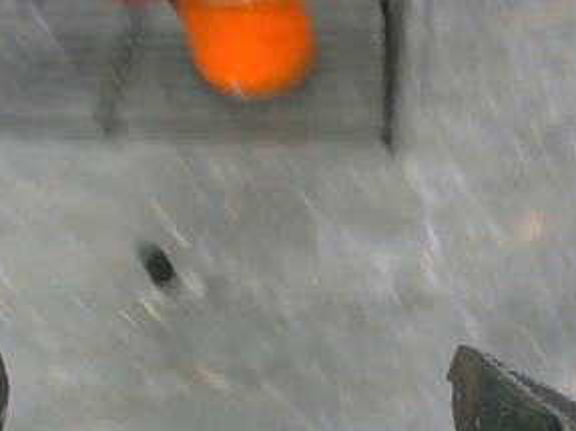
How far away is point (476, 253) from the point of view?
503mm

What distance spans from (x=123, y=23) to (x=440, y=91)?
0.860ft

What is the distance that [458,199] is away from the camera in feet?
1.718

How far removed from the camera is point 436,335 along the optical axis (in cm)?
47.8

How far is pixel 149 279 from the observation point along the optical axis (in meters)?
0.523

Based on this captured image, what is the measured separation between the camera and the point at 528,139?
54.0 centimetres

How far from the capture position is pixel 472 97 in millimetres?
563

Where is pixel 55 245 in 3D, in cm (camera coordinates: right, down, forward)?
(-16.5, 2.1, 54.7)

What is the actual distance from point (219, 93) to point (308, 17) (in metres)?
0.086

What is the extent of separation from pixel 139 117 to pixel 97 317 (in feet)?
0.533

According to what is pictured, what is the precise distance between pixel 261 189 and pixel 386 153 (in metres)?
0.089

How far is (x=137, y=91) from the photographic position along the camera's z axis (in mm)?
604

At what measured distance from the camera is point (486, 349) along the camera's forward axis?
0.470 m

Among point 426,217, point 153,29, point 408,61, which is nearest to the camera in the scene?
point 426,217

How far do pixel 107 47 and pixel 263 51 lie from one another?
0.160 meters

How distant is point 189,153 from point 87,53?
0.450 ft

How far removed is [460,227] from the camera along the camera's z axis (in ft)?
1.684

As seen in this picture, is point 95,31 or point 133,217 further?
point 95,31

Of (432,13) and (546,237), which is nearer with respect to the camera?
(546,237)

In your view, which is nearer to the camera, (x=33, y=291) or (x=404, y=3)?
(x=33, y=291)

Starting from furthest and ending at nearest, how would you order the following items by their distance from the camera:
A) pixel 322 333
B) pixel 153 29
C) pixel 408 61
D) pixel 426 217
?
pixel 153 29 → pixel 408 61 → pixel 426 217 → pixel 322 333

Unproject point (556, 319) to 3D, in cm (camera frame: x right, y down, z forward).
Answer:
(15.9, 6.2, 47.4)

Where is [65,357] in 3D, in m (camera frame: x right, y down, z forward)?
(-0.146, 0.093, 0.502)
